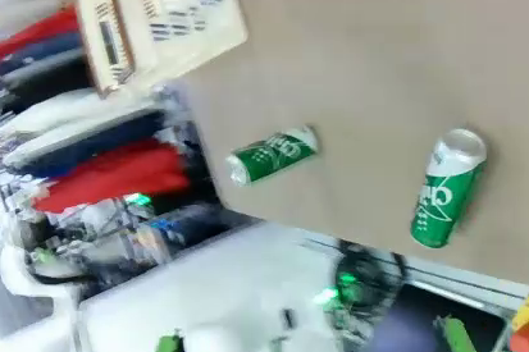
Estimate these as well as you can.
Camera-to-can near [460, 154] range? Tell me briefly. Roughly 16.7 inches from the viewpoint.
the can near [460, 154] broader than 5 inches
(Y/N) N.
